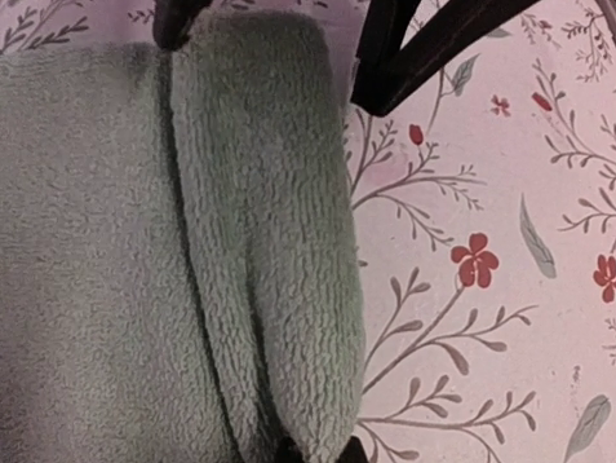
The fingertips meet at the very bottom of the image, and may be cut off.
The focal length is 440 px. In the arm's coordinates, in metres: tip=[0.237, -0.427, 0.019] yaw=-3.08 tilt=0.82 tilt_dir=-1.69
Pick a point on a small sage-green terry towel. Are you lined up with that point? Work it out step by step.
Small sage-green terry towel: at (134, 283)
Going straight down, the gripper lands at: (320, 454)
Error right in the image ≈ -0.046 m
Error up in the image ≈ 0.039 m
Image right, in the arm's axes = (cos(yaw), sin(yaw)) = (cos(-3.08), sin(-3.08)) = (-0.998, -0.062)
Image up, in the arm's axes = (-sin(yaw), cos(yaw)) = (0.062, -0.998)
Move = error right · image right + error up · image up = -0.046 · (-0.998, -0.062) + 0.039 · (0.062, -0.998) = (0.048, -0.036) m
Goal = tip + move = (0.237, -0.427) + (0.048, -0.036) = (0.285, -0.463) m
Distance to move = √(0.048² + (-0.036)²) = 0.060 m
Lined up (within 0.02 m)? 0.060 ≥ 0.02, so no
